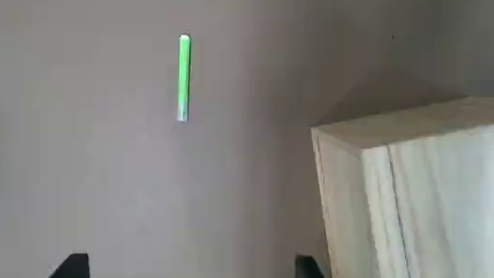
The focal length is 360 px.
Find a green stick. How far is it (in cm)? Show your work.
Position in the image: (184, 41)
Edge pixels: (182, 121), (185, 35)
Size in pixels = √((185 − 182)² + (121 − 35)²) = 86 px
Physical size ≈ 13.3 cm
Depth = focal length × physical size ÷ size in pixels = 360 × 13.3 ÷ 86 = 55.7 cm
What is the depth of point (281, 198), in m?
0.592
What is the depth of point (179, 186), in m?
0.593
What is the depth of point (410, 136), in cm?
40.9
